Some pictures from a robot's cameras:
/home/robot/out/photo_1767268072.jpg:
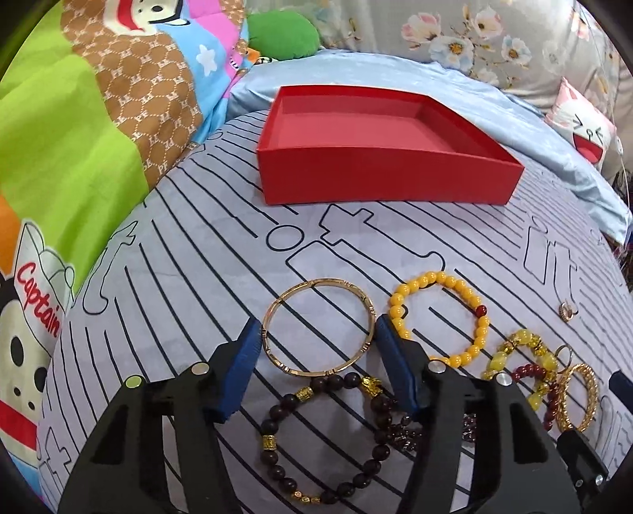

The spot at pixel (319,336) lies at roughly 12.2 cm from the camera.
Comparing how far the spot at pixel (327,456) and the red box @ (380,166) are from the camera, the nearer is the spot at pixel (327,456).
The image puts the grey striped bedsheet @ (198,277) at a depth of 14.3 cm.
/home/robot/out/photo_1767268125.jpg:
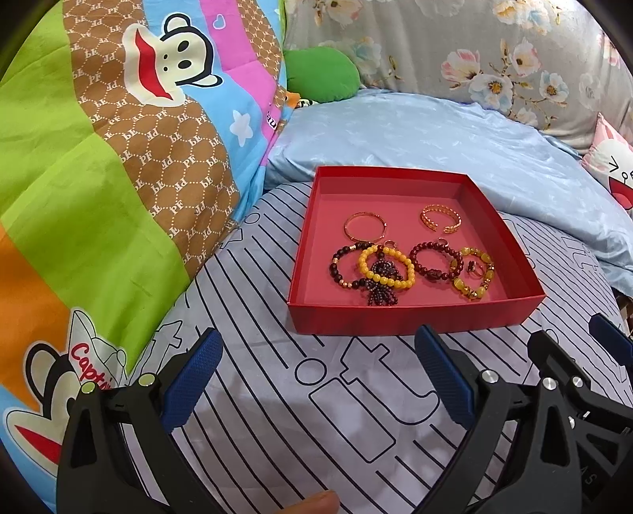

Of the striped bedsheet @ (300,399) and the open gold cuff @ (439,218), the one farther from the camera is the open gold cuff.
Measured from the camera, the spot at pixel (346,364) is 18.8 cm away.
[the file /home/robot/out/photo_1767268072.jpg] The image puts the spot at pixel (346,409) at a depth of 9.8 cm.
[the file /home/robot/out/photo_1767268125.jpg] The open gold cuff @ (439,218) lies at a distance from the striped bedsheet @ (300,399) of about 29.0 cm.
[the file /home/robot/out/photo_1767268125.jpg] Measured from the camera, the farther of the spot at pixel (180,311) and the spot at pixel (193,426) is the spot at pixel (180,311).
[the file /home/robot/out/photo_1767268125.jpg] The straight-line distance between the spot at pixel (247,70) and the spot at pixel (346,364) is 53.1 cm.
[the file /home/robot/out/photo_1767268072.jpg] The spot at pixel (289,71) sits 44.1 cm from the camera.
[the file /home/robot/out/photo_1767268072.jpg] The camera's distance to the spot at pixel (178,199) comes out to 19.4 cm.
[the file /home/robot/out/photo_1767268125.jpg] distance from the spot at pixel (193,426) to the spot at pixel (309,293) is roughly 17.2 cm
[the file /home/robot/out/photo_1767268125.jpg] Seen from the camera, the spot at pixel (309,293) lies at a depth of 24.4 cm.
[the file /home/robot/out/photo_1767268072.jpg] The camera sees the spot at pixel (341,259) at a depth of 15.3 cm.
